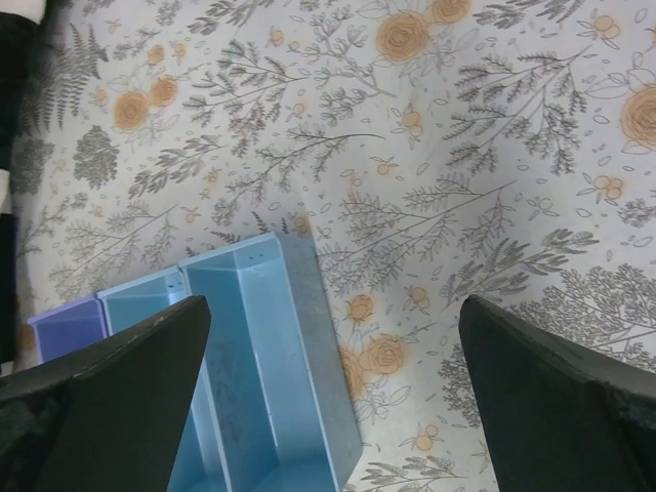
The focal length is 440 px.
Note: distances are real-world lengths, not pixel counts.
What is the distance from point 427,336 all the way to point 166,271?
0.625ft

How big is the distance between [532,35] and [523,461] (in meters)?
0.302

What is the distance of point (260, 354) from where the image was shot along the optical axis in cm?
36.2

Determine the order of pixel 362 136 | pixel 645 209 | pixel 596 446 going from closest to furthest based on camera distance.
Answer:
pixel 596 446 < pixel 645 209 < pixel 362 136

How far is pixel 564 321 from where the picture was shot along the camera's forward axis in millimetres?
289

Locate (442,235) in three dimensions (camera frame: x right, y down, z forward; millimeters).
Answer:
(83, -8, 320)

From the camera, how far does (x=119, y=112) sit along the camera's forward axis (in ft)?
1.415

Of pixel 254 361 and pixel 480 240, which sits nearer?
pixel 480 240

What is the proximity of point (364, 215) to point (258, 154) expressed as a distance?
0.353 ft

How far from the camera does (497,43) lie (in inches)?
12.38

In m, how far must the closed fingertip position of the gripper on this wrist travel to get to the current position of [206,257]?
0.168

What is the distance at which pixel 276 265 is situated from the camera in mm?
362

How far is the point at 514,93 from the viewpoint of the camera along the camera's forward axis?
309 mm

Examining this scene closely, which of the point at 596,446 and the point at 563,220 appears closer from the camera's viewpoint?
the point at 596,446

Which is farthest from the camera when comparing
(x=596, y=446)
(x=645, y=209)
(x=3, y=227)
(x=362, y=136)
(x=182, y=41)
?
(x=3, y=227)

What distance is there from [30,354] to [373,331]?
35.6cm

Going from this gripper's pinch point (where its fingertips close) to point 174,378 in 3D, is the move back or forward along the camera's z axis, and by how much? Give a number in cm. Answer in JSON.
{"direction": "back", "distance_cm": 2.9}

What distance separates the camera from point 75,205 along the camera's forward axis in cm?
44.3

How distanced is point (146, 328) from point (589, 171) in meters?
0.291

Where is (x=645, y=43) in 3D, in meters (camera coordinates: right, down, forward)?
(0.206, -0.131, 0.283)

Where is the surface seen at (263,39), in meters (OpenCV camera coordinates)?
(-0.055, -0.177, 0.381)

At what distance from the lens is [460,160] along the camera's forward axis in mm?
319

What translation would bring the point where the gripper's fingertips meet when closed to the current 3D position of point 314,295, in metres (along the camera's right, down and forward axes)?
(-0.011, 0.016, 0.175)

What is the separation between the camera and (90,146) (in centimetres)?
44.2

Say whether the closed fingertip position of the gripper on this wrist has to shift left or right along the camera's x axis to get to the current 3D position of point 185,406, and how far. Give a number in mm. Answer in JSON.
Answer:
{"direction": "left", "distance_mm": 43}

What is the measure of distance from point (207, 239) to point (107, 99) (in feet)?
0.606

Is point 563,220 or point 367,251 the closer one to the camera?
point 563,220
